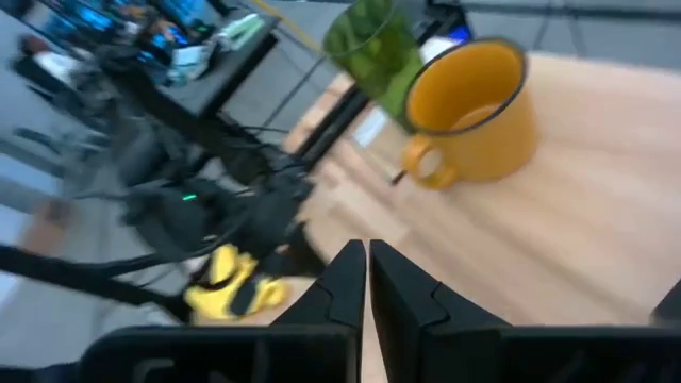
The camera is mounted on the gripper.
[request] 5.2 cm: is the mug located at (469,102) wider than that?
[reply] Yes.
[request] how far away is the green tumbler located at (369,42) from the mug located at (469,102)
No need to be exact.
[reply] That's roughly 12 cm.
